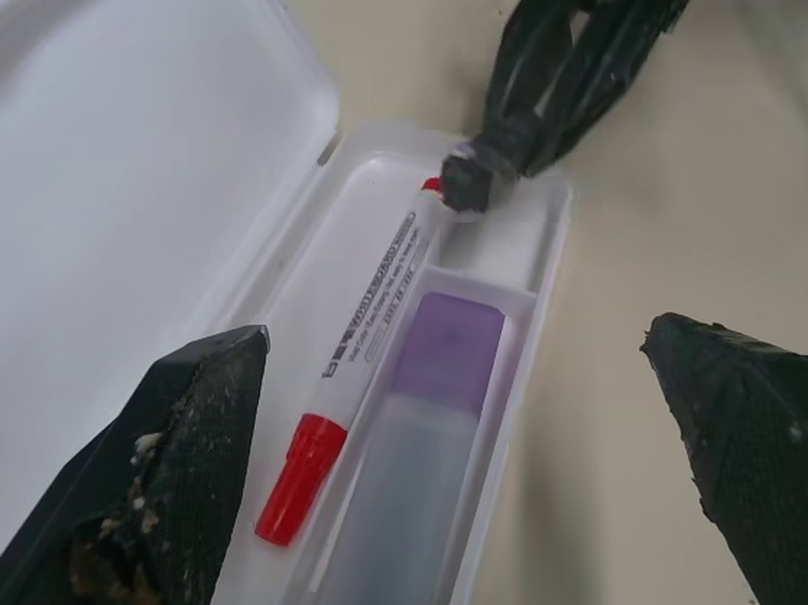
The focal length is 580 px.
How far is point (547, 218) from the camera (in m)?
0.203
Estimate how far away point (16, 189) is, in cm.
13.1
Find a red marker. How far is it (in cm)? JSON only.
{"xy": [324, 425], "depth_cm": 15.1}
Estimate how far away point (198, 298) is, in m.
0.171
